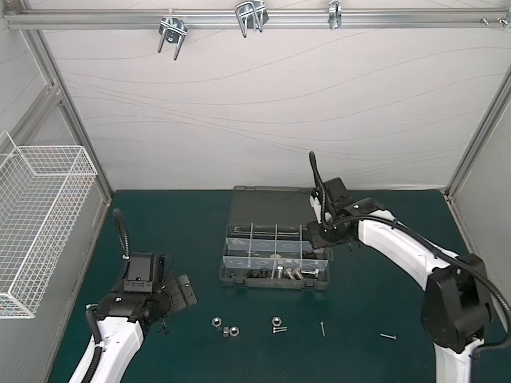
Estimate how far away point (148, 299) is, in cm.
58.5
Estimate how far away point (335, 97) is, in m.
1.01
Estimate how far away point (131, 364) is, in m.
0.54
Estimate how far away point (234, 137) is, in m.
1.11
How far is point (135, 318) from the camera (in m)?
0.55
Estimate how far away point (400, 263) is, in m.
0.63
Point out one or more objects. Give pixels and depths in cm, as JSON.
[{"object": "grey compartment organizer box", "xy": [263, 247], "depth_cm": 106.1}, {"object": "white wire basket", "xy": [33, 189], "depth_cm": 80.5}]
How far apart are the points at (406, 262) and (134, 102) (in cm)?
83.9
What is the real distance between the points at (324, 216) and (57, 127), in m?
0.78
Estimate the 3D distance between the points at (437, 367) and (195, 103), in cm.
86.1
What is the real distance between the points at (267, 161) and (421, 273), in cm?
72.3
